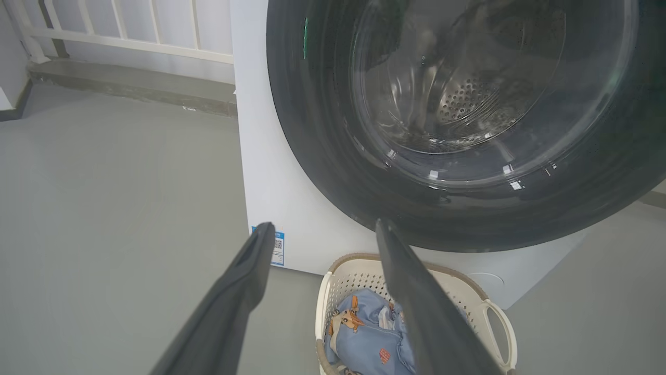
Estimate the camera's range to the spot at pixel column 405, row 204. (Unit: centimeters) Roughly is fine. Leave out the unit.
38

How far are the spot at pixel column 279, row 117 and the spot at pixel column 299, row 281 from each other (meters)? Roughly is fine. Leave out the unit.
0.38

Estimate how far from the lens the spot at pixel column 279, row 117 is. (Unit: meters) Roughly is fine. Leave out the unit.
0.33

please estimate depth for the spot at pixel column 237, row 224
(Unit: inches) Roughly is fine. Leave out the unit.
27

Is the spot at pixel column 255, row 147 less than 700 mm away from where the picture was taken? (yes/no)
Yes

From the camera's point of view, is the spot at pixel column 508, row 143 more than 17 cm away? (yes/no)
Yes

